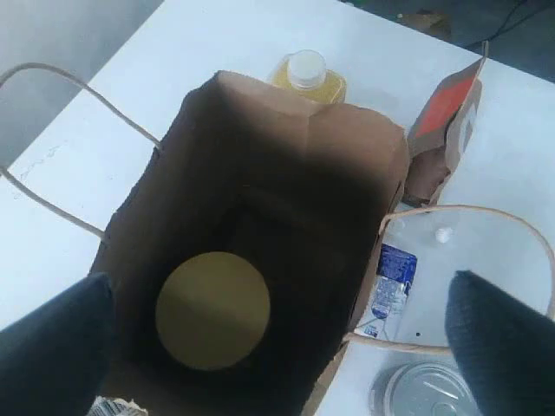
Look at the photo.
width of the jar @ <213, 310> in scene: 92 millimetres
